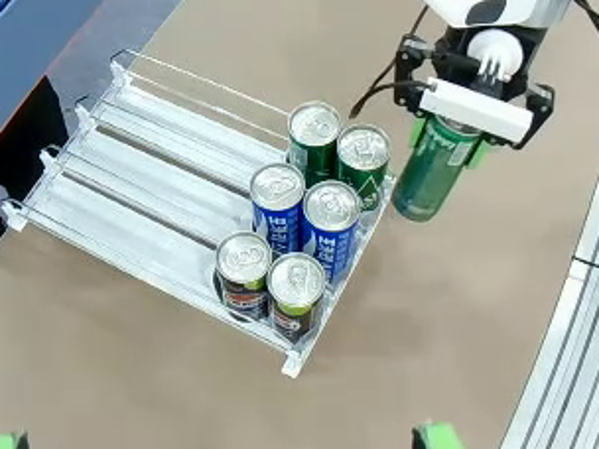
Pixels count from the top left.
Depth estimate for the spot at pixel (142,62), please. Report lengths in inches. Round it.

35

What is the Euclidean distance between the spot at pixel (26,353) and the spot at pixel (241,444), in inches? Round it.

10

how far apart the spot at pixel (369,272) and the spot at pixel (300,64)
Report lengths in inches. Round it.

12

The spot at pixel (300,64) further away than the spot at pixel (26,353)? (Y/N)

Y

